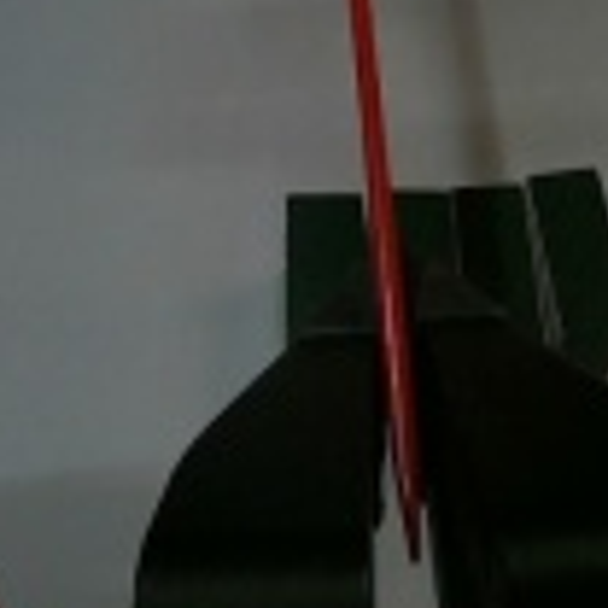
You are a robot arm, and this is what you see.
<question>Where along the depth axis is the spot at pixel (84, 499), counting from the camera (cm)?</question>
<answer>Depth: 26.2 centimeters.</answer>
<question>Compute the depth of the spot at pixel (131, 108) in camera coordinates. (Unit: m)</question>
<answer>Roughly 0.304 meters from the viewpoint.</answer>
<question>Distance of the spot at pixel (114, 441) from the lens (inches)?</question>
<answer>Approximately 10.5 inches.</answer>
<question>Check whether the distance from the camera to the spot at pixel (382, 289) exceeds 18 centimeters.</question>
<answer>no</answer>
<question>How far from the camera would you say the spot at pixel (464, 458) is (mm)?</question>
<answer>It's roughly 89 millimeters from the lens.</answer>
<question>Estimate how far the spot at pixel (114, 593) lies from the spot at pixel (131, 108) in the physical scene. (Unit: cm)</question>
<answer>Close to 11.9 centimeters.</answer>
